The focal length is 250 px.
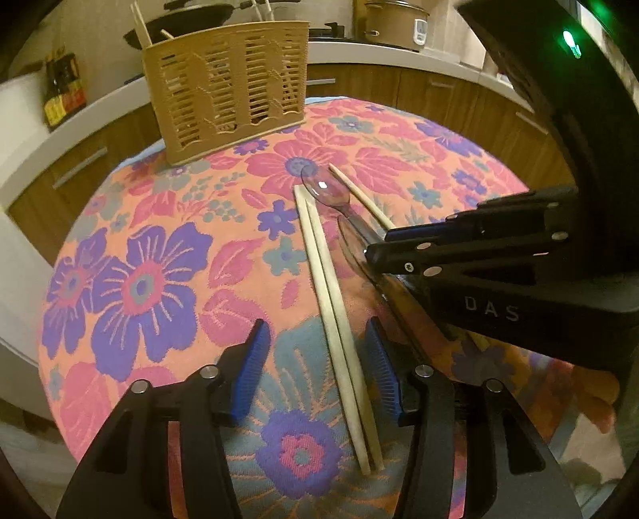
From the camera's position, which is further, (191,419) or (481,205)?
(481,205)

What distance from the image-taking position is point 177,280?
14.4 centimetres

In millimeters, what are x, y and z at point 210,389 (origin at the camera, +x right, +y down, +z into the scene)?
(-34, 39, 64)

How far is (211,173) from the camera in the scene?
21.6cm

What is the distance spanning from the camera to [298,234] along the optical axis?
6.72 inches

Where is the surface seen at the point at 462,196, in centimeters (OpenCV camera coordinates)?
(14.4, -6.9, 21.1)

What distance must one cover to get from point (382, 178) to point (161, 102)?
0.774ft

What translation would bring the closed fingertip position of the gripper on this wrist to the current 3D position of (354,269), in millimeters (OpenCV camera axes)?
(22, -32, 23)

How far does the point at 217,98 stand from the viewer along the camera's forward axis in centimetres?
19.8

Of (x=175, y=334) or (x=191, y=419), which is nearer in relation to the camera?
(x=191, y=419)

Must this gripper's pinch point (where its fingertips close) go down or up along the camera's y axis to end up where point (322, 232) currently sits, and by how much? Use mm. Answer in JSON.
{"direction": "up", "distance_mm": 57}

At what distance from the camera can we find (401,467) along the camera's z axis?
0.282 ft

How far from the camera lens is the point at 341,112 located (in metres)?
0.321

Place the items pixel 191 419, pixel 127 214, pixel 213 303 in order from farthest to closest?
pixel 127 214 > pixel 213 303 > pixel 191 419

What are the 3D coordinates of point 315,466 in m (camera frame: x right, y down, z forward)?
(-0.002, 0.096, 0.088)

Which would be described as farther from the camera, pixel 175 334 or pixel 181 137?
pixel 181 137

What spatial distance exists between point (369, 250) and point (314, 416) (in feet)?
0.325

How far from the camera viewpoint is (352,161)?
0.760 ft

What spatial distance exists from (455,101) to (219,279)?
996 mm

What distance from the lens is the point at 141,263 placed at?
5.93 inches

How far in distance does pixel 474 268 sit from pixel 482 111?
1.058m

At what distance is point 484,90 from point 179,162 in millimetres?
1064

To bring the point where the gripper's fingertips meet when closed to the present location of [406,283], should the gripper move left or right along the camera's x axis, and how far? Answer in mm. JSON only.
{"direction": "right", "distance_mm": 55}

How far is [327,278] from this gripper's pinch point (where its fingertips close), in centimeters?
3.2

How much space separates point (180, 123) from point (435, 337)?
0.966ft

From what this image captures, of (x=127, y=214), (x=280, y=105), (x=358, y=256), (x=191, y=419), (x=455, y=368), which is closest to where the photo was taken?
(x=191, y=419)

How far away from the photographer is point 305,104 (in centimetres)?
34.1
